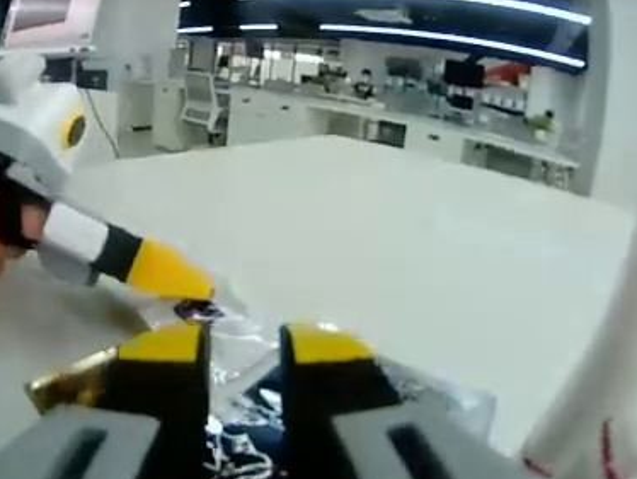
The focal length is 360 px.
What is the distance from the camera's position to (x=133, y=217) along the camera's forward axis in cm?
33.2

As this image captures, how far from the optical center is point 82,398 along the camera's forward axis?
0.133m

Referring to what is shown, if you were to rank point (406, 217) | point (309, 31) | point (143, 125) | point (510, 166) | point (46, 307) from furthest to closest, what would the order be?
point (309, 31) → point (143, 125) → point (510, 166) → point (406, 217) → point (46, 307)

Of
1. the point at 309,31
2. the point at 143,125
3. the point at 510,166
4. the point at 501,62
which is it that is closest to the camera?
the point at 510,166

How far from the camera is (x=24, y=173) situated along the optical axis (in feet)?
0.451

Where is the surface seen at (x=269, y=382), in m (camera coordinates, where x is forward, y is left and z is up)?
(0.172, 0.021, -0.074)

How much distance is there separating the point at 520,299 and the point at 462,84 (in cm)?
493.8

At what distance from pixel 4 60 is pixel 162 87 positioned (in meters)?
3.718

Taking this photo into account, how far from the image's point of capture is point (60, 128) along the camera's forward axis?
163 millimetres

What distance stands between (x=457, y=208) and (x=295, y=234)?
0.301m

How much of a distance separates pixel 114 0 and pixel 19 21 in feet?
13.289

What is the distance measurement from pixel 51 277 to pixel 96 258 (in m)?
0.102

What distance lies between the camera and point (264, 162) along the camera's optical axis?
2.077 ft

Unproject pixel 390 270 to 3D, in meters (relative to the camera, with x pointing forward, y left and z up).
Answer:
(0.326, -0.067, -0.029)

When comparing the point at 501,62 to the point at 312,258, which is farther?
the point at 501,62

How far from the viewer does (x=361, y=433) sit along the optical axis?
0.206 ft

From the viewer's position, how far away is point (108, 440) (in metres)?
0.051

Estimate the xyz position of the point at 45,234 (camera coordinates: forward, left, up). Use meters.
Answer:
(0.136, 0.129, -0.003)

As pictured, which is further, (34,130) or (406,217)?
(406,217)

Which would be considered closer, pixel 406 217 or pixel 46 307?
pixel 46 307

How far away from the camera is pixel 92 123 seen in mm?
1603

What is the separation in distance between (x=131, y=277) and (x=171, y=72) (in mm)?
4155

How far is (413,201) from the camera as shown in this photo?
0.534 metres
